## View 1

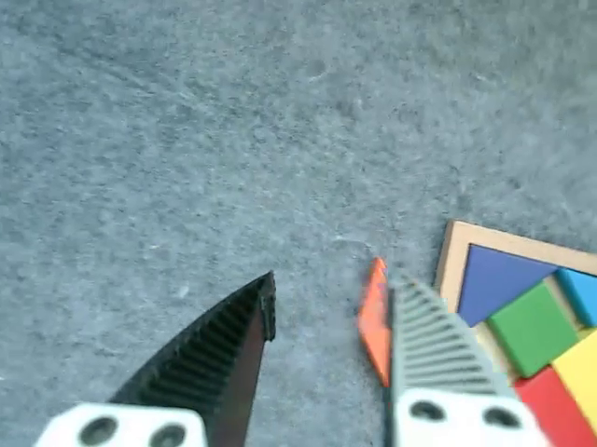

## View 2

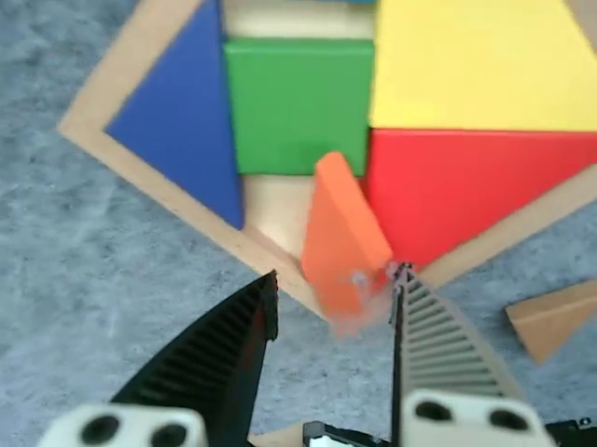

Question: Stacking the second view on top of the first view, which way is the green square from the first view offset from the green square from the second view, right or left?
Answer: right

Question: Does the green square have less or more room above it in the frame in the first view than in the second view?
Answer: more

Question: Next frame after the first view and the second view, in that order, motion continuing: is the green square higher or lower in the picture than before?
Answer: higher

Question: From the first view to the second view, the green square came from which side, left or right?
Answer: right

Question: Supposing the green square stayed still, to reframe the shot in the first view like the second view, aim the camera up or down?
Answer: down

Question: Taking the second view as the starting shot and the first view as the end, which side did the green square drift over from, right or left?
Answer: left

